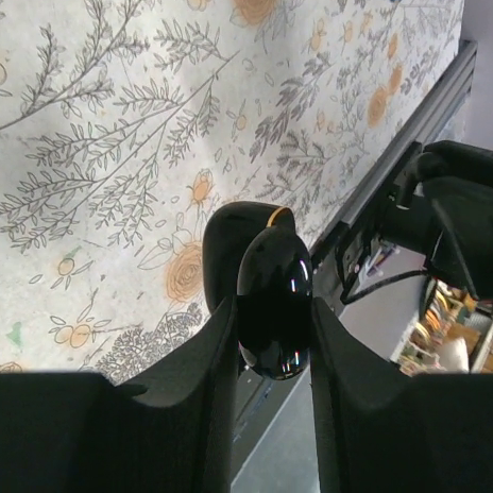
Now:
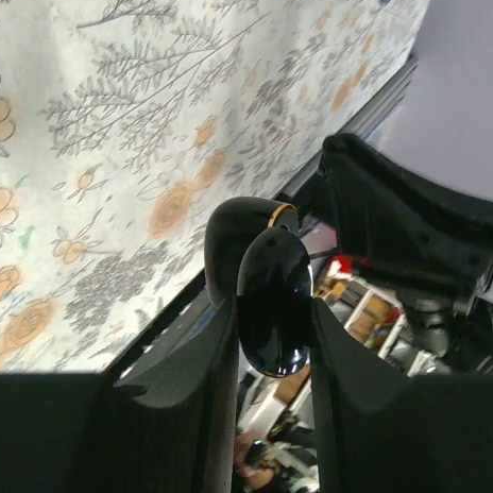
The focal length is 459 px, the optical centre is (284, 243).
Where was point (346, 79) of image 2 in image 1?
[377, 89]
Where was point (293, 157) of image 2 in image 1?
[336, 184]
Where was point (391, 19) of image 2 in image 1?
[417, 13]
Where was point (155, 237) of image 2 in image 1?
[180, 301]
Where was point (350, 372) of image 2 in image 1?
on the gripper
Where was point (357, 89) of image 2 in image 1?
[398, 96]
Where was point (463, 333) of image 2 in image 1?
moved
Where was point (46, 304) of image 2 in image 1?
hidden
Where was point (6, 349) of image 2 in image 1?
hidden
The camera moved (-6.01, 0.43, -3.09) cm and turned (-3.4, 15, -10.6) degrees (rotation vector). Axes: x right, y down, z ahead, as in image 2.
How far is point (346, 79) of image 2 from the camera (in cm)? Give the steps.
Match in image 1: (377, 89)
Lens distortion: small
Corrected for the turn = (377, 89) rotated by (3.4, -15, 10.6) degrees = (286, 71)
Shift in x = 286 - 346 = -60 px
Pixels from centre = 286 - 284 = 2 px
Depth = (focal length · move right - pixels from centre · move ahead) / shift = (459 · (-6.01) - 2 · (-3.09)) / (-60) = (-2758.59 - (-6.18)) / (-60) = -2752.41 / (-60) = 45.9 cm
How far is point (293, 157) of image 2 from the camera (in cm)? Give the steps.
Match in image 1: (336, 184)
Lens distortion: small
Corrected for the turn = (336, 184) rotated by (3.4, -15, 10.6) degrees = (228, 155)
Shift in x = 228 - 293 = -65 px
Pixels from centre = 228 - 284 = -56 px
Depth = (focal length · move right - pixels from centre · move ahead) / shift = (459 · (-6.01) - (-56) · (-3.09)) / (-65) = (-2758.59 - 173.04) / (-65) = -2931.63 / (-65) = 45.1 cm
